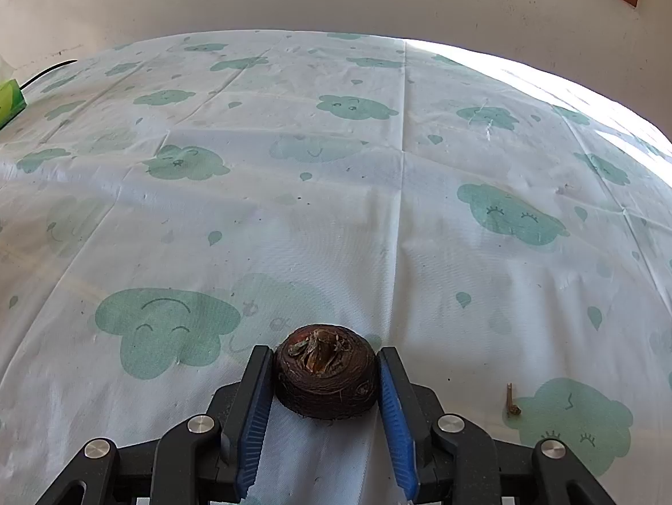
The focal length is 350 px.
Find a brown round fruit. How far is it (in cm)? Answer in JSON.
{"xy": [323, 365], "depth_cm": 10.6}
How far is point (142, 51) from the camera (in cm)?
42.2
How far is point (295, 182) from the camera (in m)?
0.195
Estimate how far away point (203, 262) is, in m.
0.158
